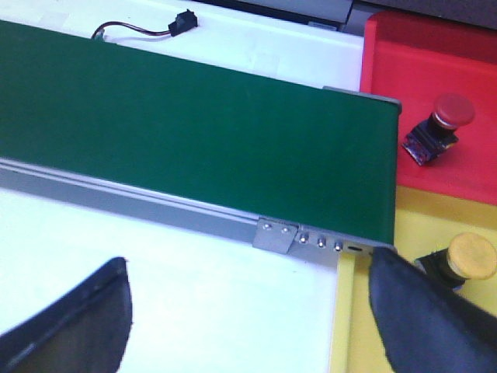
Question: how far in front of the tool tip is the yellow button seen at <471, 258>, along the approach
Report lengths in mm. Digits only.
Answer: 154

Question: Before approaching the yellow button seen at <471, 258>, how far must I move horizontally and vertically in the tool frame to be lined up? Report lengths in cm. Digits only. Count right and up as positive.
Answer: 17.2, -9.1

